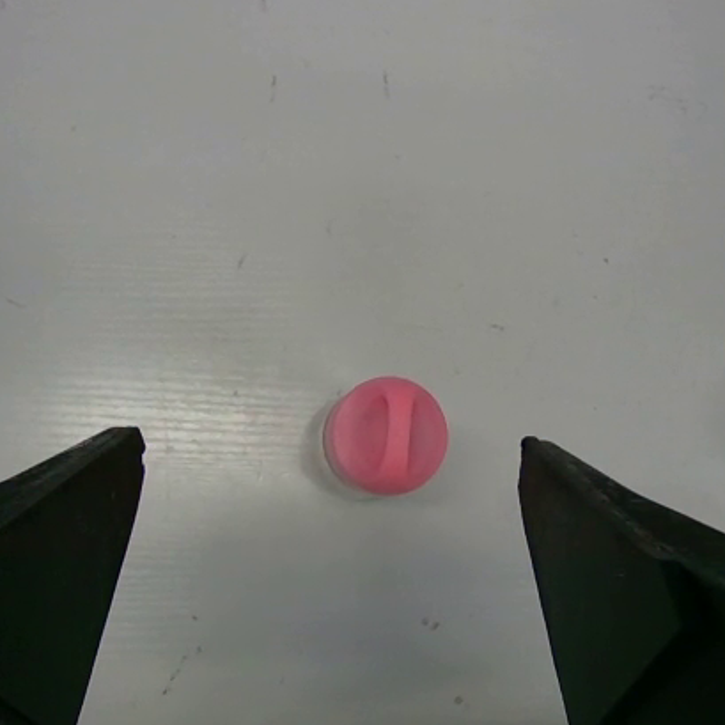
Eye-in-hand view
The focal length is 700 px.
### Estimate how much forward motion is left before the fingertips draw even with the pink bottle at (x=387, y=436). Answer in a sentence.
The gripper's remaining advance to be level with the pink bottle at (x=387, y=436) is 49 millimetres.

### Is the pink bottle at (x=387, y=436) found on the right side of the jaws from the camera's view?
Yes.

